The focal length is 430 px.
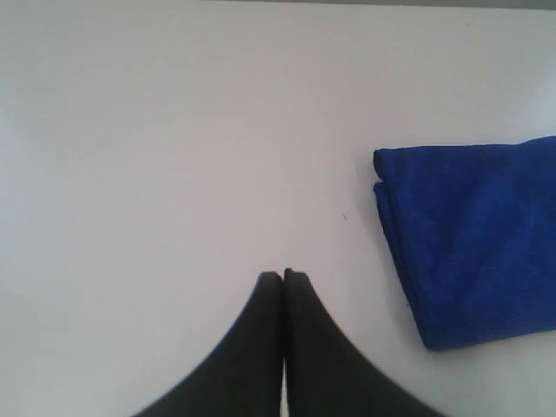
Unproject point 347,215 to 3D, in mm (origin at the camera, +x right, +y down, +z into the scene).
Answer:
(67, 25, 400)

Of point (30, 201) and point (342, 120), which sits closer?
point (30, 201)

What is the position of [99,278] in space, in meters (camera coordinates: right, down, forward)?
(-0.139, 0.070, 0.339)

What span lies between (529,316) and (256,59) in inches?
15.78

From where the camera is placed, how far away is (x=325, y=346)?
79 millimetres

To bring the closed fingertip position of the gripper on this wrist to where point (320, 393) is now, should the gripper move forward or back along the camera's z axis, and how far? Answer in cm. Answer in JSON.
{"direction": "back", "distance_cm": 5.5}

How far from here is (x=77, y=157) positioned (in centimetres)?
41.4

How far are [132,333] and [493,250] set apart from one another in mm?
300

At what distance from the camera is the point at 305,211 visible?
1.309 feet

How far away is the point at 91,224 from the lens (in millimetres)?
369

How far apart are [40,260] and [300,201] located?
8.80 inches

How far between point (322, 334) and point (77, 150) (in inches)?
15.65

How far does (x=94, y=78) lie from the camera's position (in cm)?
49.0

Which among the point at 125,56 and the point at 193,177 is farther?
the point at 125,56

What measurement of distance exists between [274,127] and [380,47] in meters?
0.220

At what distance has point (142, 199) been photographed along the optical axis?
0.390 meters

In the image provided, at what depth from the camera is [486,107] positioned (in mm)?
513

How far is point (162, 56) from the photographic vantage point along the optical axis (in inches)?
20.82

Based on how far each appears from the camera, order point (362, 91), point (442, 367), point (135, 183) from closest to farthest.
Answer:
point (442, 367) → point (135, 183) → point (362, 91)

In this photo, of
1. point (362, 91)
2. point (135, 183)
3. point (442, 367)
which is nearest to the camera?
point (442, 367)

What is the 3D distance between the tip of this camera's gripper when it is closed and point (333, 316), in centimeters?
23.2

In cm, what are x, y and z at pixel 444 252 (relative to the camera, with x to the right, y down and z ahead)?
(14.3, 5.4, 36.7)

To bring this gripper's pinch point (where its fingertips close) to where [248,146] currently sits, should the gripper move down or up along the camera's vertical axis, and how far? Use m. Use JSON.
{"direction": "up", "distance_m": 0.077}

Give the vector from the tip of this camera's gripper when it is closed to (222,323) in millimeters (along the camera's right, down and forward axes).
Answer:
(-42, 70, 205)

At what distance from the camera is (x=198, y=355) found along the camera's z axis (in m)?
0.309

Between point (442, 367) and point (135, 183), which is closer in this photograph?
point (442, 367)

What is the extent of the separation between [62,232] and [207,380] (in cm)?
33.7
